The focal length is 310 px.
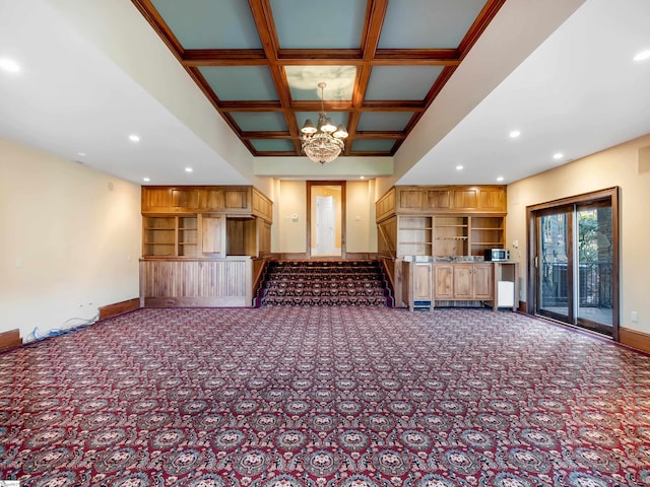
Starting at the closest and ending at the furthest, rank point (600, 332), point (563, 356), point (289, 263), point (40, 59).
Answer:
1. point (40, 59)
2. point (563, 356)
3. point (600, 332)
4. point (289, 263)

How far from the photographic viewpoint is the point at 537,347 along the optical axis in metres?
4.37

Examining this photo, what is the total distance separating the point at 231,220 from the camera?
9242mm

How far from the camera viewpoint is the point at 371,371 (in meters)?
3.40

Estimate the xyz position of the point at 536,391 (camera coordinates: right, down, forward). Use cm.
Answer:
(203, 142, 296)

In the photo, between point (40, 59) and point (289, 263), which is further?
point (289, 263)

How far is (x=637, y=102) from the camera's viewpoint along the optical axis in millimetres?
3365

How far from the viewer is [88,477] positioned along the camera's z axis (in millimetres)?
1818

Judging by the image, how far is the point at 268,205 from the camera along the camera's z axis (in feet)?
31.9

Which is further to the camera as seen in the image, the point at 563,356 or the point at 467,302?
the point at 467,302

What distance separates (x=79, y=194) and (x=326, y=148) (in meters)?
4.67

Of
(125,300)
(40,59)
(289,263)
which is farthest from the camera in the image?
(289,263)

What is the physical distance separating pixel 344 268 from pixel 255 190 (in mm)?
3359

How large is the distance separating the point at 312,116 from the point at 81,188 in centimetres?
452

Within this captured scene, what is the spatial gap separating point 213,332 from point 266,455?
137 inches

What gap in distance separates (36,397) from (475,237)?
846cm

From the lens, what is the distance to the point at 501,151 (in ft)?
16.7

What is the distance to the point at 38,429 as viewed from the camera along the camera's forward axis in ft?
7.52

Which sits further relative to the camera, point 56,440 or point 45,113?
point 45,113

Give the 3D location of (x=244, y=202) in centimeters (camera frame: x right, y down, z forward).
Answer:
(-203, -103, 776)

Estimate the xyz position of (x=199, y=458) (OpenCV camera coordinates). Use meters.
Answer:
(-0.81, 1.38, 1.99)

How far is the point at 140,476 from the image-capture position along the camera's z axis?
1820 mm

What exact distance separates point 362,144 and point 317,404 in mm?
5924
